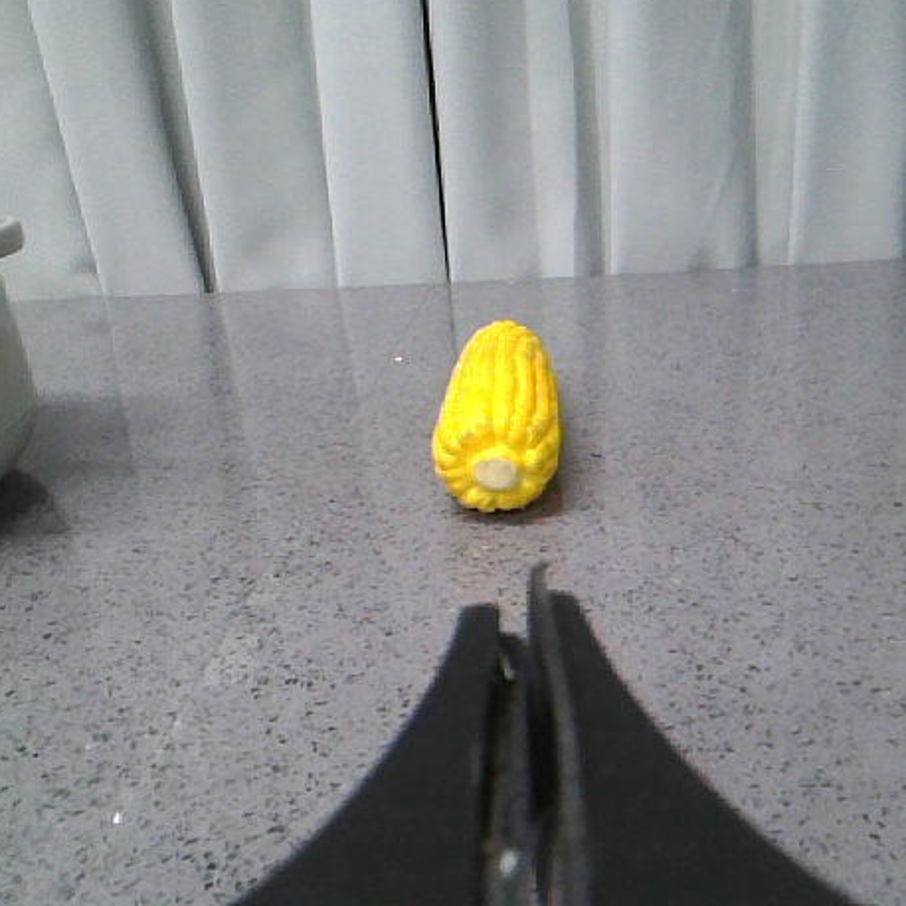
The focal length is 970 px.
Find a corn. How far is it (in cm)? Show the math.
Location: (499, 430)
Opposite edges: (440, 416), (558, 416)
Size in pixels = 558 - 440 = 118 px
Real size ≈ 4.8 cm
Distance from the camera = focal length * real size / size in pixels = 970 * 4.8 / 118 = 39.5 cm
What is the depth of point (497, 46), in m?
0.713
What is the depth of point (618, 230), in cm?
76.3
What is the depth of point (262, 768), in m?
0.260
